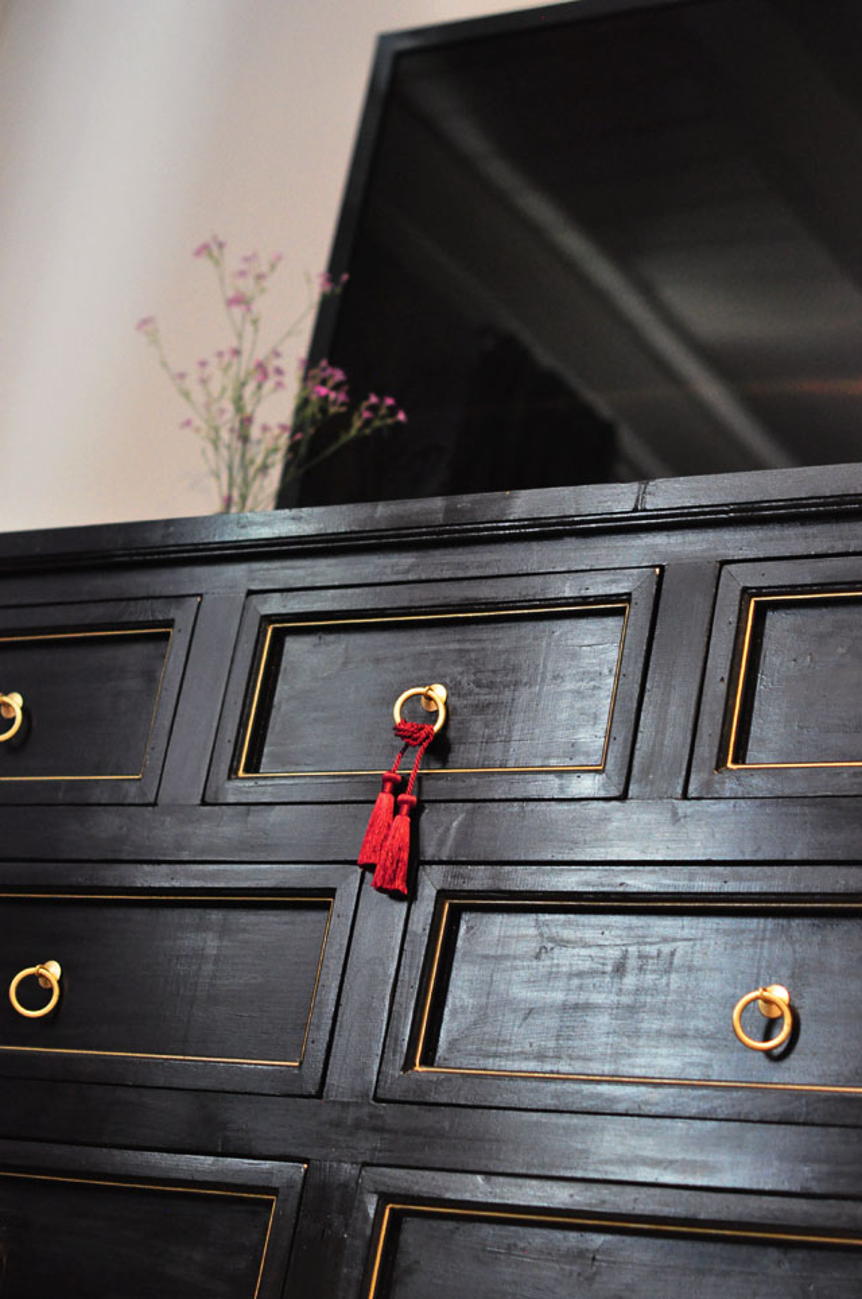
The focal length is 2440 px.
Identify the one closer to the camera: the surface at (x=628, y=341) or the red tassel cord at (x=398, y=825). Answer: The red tassel cord at (x=398, y=825).
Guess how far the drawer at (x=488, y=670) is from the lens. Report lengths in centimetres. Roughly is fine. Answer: 176 cm.
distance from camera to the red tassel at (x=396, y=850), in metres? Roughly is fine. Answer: 1.70 m.
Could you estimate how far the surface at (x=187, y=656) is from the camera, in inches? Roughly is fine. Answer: 74 in.
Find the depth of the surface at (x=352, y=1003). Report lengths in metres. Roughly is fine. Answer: 1.71 m.
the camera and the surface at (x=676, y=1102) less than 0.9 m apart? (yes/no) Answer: No.
